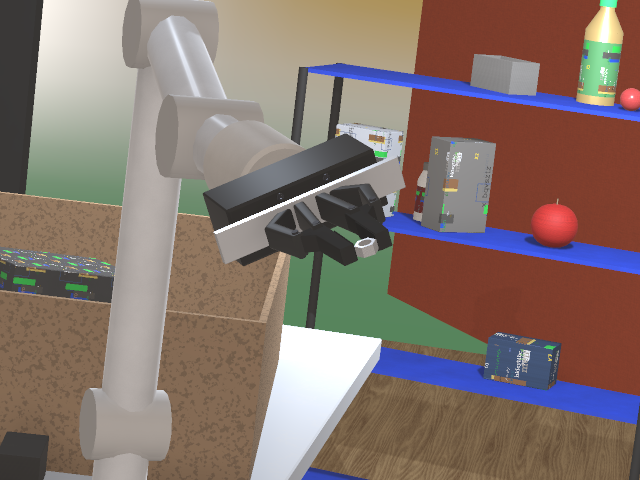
At what distance from the camera does the point at [3, 68] appear (meters)? Answer: 5.02
Checking: how far is the point at [36, 202] from my camera right now (meters)? Answer: 2.66
I'd like the distance from the camera to the point at [111, 388]. Measure in meters. Answer: 1.84
Which has the larger distance to the camera, the nut at [366, 247] or the point at [166, 478]? Answer: point at [166, 478]
distance from camera to the point at [93, 400] (meters)? Answer: 1.84
So how far away from us is the point at [257, 388] in this picture (meters)? Answer: 2.08
